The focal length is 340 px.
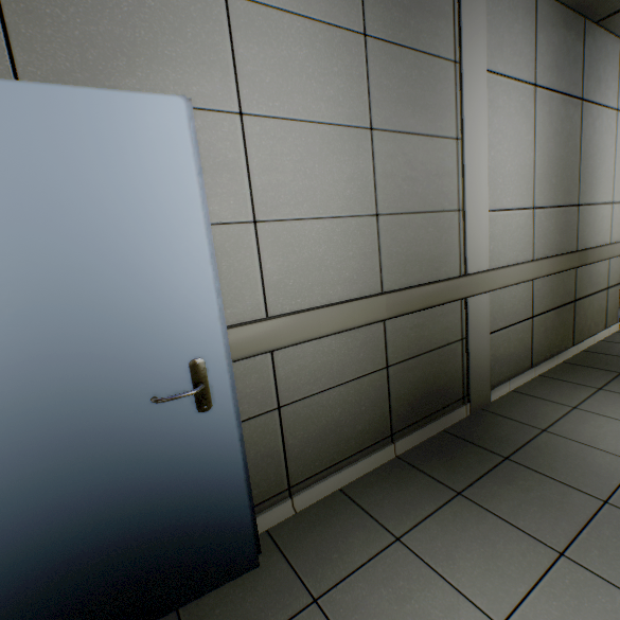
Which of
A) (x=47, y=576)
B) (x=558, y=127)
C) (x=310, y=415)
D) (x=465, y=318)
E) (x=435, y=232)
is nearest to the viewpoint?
(x=47, y=576)

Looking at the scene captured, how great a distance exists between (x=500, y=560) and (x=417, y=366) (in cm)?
115

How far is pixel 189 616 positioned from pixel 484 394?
254 cm

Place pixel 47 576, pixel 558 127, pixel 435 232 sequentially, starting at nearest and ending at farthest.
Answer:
pixel 47 576
pixel 435 232
pixel 558 127

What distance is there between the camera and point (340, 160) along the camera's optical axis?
1902 millimetres

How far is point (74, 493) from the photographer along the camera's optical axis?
3.89 ft

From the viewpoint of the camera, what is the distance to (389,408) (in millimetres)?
2298

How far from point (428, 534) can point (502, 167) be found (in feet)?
8.81

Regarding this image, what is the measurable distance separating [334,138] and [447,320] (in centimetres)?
152

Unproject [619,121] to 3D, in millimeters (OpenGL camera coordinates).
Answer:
(3504, 2138, -3961)

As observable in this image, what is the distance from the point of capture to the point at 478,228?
2624 mm

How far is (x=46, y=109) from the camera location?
3.43ft

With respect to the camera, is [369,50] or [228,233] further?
[369,50]

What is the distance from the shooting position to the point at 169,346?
1.29 meters

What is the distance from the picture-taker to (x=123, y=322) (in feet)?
3.96

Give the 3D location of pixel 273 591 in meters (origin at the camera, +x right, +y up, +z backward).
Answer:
(-0.16, -1.25, -1.48)

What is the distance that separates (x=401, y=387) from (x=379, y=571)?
3.57ft

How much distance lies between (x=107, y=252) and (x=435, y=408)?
236cm

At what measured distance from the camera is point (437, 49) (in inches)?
88.3

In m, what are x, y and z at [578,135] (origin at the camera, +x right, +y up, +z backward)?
(2.65, 1.73, -3.44)

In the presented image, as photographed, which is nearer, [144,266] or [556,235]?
[144,266]

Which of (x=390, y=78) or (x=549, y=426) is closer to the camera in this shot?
(x=390, y=78)

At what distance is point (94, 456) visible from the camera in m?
1.20
